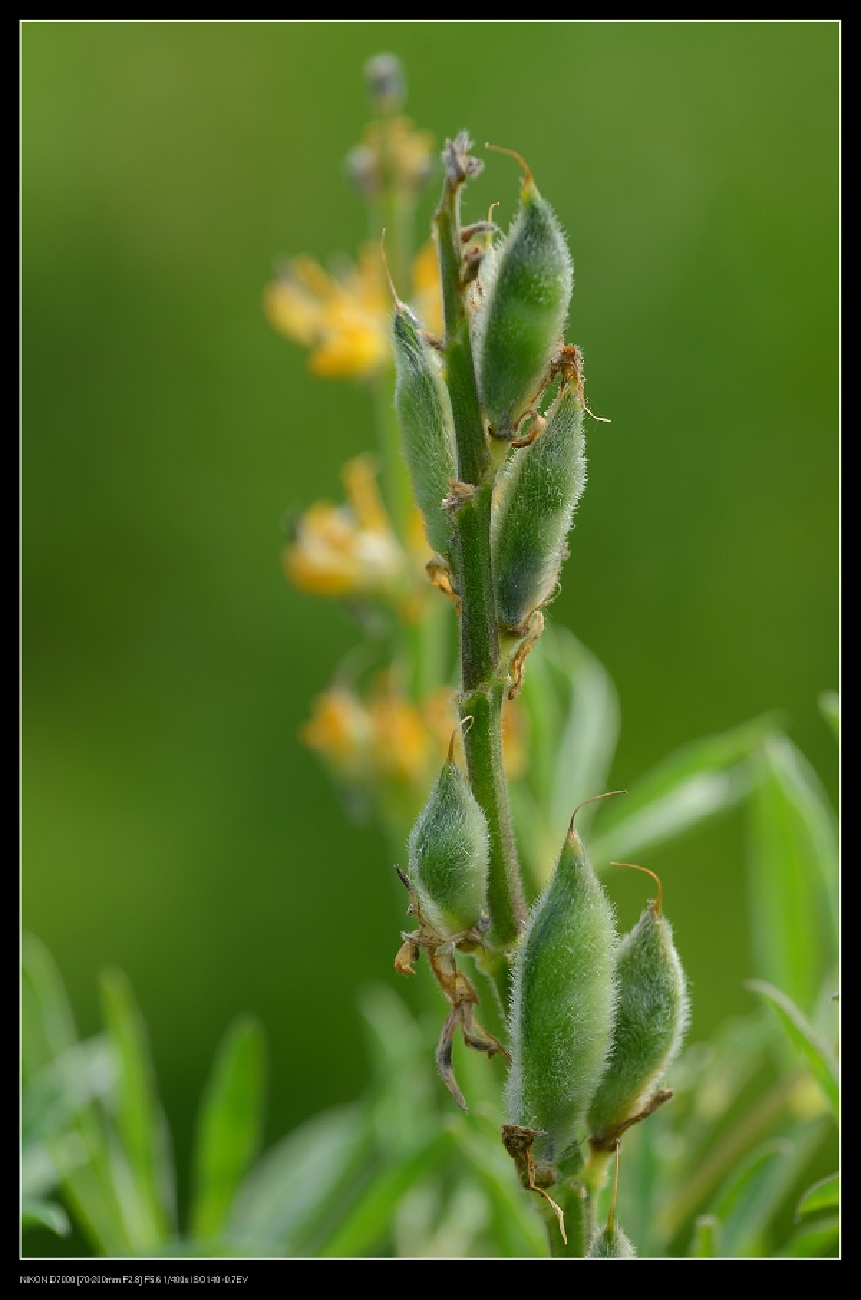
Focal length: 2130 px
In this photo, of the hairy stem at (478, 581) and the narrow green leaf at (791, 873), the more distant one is the narrow green leaf.
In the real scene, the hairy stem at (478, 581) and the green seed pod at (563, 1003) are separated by 4.7 centimetres, point to point.
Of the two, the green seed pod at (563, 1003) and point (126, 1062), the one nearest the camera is the green seed pod at (563, 1003).
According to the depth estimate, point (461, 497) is 23.5 centimetres from the camera.
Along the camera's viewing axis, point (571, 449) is 23.8 centimetres out.
